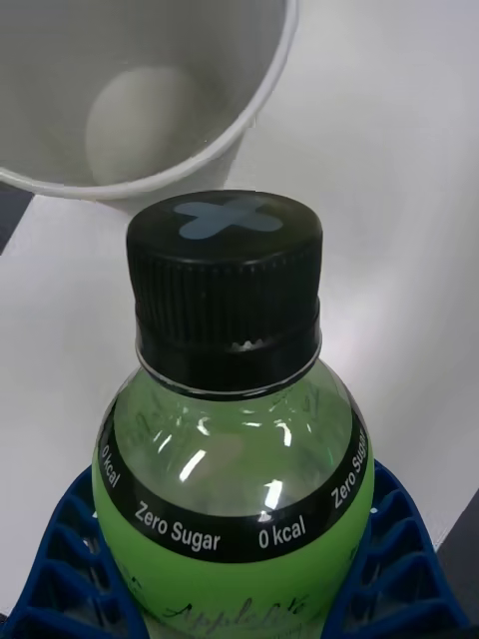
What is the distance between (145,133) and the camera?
41.4cm

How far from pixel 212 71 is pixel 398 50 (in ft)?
0.665

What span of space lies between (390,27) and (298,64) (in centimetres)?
10.5

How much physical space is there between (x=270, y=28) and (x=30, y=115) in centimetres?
20.1

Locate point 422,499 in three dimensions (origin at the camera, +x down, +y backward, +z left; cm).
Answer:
(20.4, -44.6, -21.2)

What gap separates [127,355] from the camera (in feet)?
1.403

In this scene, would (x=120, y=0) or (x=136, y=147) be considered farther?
(x=136, y=147)

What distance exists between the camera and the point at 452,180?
423 mm

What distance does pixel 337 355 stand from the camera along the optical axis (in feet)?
1.415

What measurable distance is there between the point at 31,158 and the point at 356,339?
13.63 inches

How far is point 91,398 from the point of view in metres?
0.432

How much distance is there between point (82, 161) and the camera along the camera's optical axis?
1.301 ft

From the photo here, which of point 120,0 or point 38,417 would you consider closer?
point 120,0

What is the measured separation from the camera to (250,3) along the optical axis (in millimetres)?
253

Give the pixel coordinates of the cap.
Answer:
[225,276]

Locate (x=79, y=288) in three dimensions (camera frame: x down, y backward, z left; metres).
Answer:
(-0.036, -0.422, 0.171)

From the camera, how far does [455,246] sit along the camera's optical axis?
42.8cm
